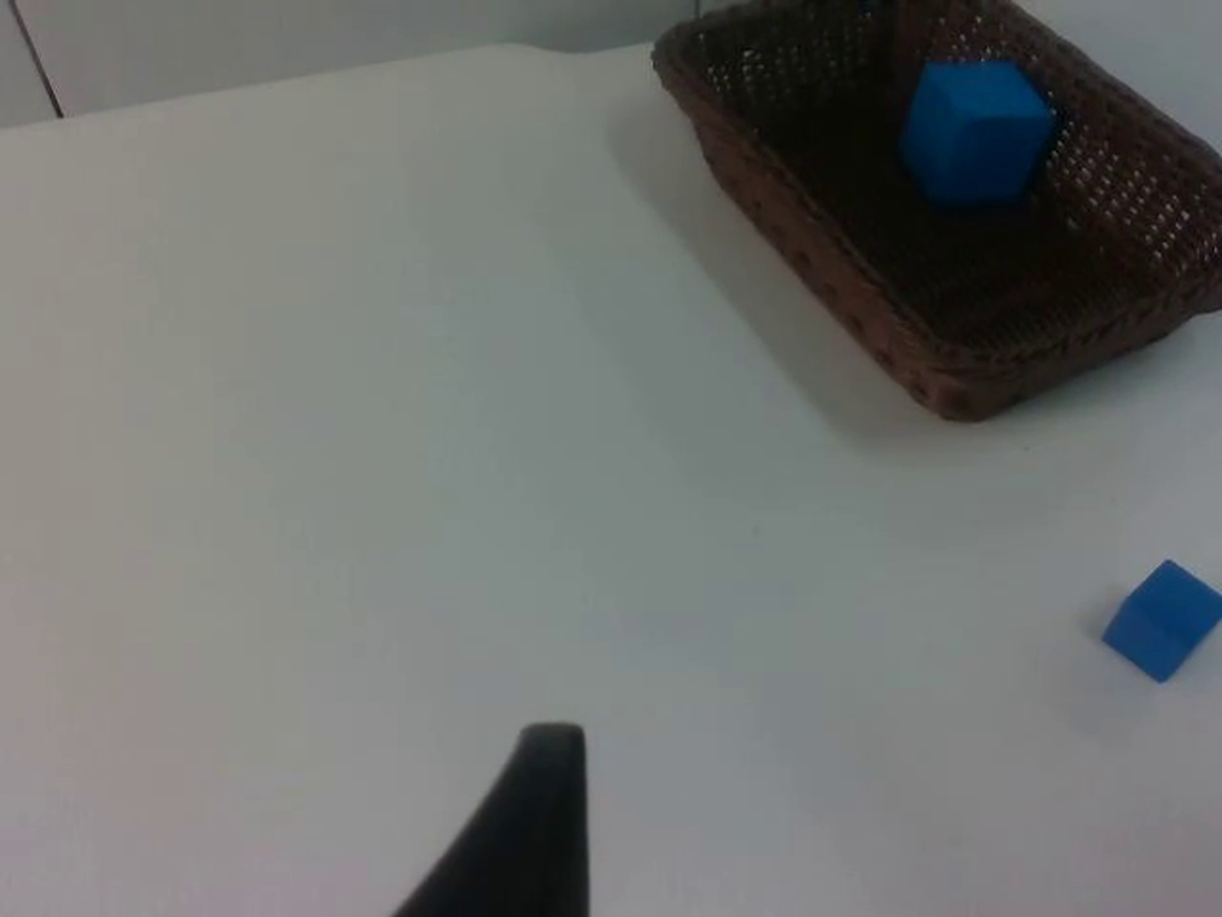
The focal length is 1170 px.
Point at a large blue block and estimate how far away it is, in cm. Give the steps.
Pixel: (974, 130)
Endpoints: (902, 133), (1053, 133)
Size in the image = 1053 - 902 = 151 px
Real size ~ 7.4 cm
Depth = focal length * real size / size in the image = 1170 * 7.4 / 151 = 57.3 cm
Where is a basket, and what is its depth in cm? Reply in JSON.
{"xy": [821, 230], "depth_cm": 51.9}
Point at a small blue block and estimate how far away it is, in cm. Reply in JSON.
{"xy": [1163, 619], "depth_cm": 43.2}
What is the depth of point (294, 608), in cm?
46.7
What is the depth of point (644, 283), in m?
0.594
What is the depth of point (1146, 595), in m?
0.439
